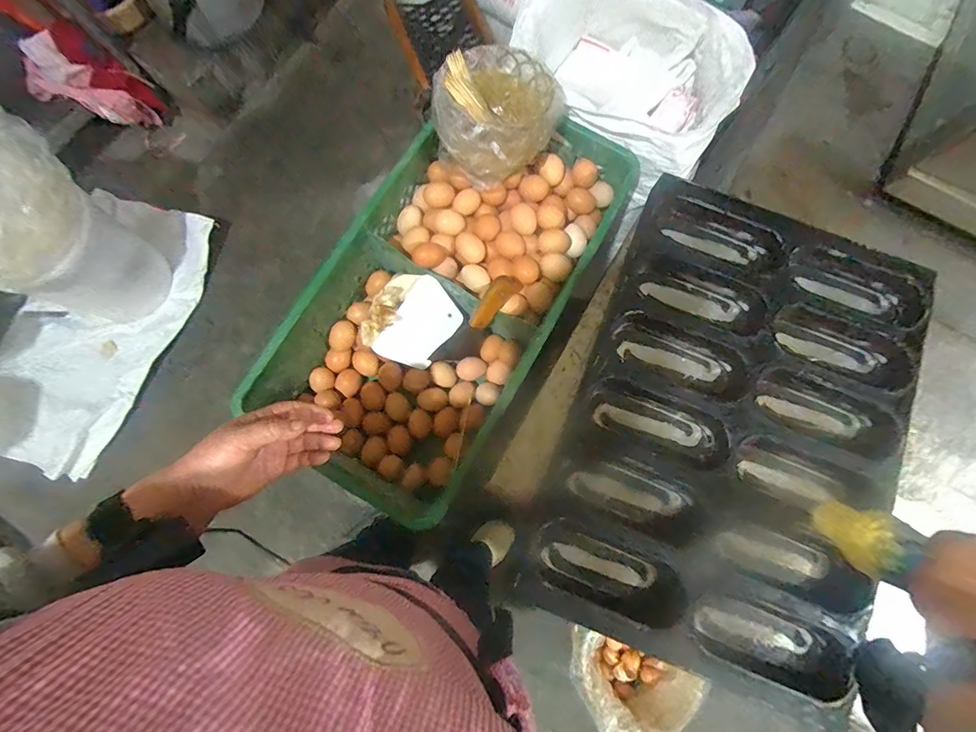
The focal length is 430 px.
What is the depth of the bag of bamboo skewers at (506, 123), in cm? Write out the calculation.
Edge pixels: (493, 44), (493, 184)
True size ≈ 21.0 cm
Size in pixels = 184 - 44 = 140 px
Distance from the camera = focal length × true size / size in pixels = 430 × 21.0 / 140 = 64.5 cm
